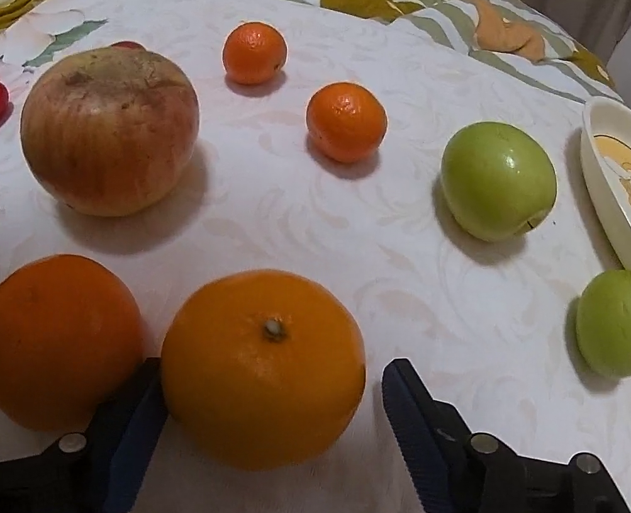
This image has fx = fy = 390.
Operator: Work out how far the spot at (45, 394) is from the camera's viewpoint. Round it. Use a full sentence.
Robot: From the viewpoint of this photo, the spot at (45, 394) is 0.08 m away.
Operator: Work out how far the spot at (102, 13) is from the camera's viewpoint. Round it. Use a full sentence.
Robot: From the viewpoint of this photo, the spot at (102, 13) is 0.23 m away.
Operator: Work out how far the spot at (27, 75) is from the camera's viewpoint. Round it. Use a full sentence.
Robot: From the viewpoint of this photo, the spot at (27, 75) is 0.18 m away.
